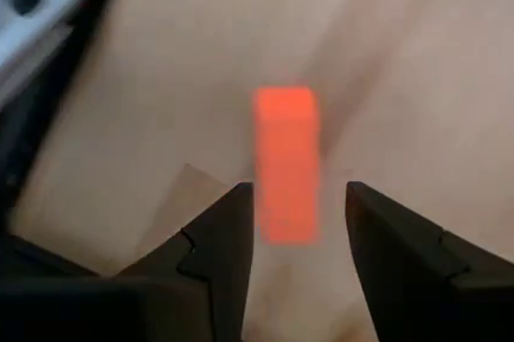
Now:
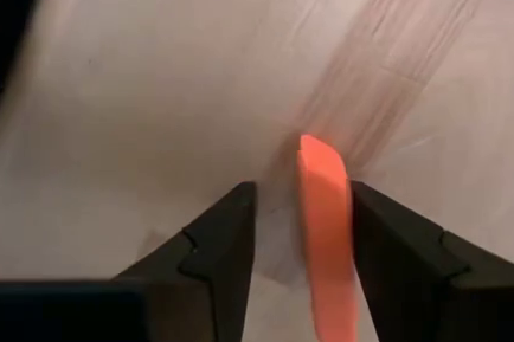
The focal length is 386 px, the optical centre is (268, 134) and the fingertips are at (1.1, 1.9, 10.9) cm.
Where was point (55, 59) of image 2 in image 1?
[122, 35]
